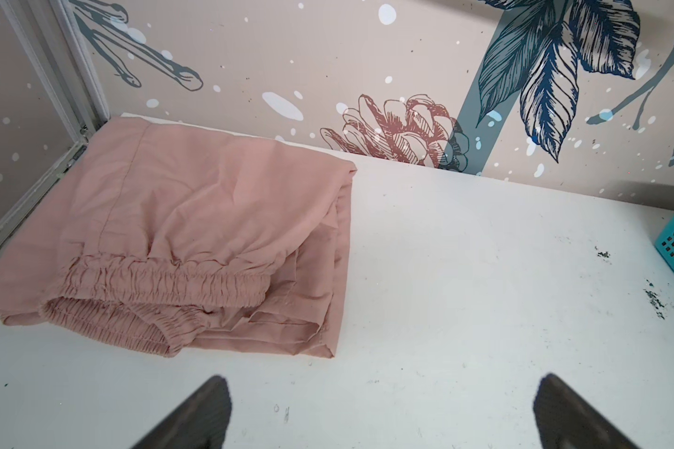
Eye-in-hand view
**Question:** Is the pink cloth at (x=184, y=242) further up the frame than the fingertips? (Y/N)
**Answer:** Y

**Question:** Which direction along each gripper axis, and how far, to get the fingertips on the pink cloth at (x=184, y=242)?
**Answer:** left by 196 mm; down by 85 mm; forward by 214 mm

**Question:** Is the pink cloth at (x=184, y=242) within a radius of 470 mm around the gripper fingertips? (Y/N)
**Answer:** Y

